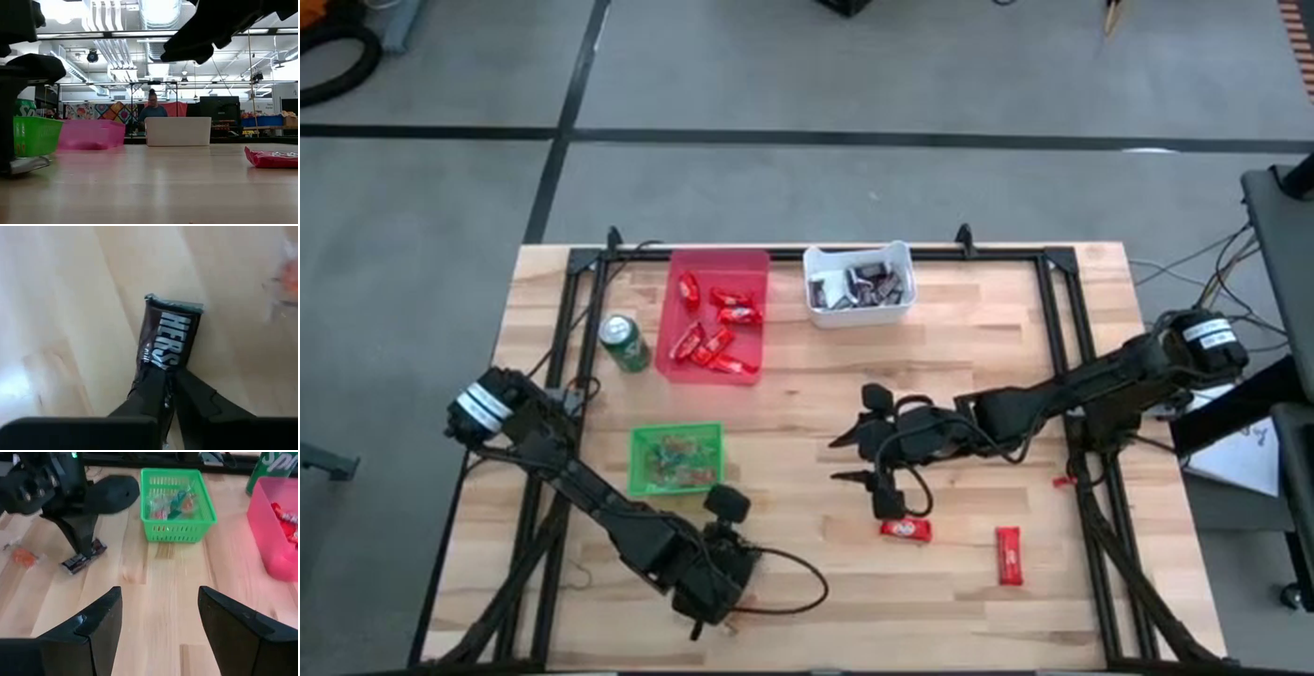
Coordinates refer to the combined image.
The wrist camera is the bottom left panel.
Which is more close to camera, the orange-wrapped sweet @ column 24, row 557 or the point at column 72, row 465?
It looks like the point at column 72, row 465 is nearer.

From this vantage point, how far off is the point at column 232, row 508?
Around 40.7 centimetres.

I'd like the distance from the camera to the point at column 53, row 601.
Approximately 26.4 centimetres.

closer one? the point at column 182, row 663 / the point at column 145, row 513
The nearer one is the point at column 182, row 663.

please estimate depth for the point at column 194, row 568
It's about 30.9 centimetres away.

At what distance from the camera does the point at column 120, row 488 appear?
About 21.6 centimetres from the camera.

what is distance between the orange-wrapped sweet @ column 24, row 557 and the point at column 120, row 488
About 19.6 centimetres, straight-line.

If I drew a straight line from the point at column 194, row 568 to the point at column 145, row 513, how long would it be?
Best guess: 12.0 centimetres.

